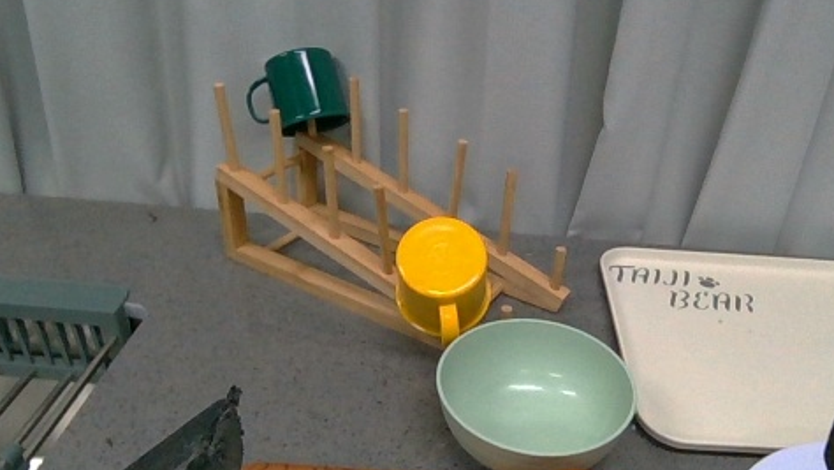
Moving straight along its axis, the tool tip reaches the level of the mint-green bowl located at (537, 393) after 35 cm.
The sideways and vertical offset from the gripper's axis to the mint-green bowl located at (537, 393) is 5 cm right and 26 cm down.
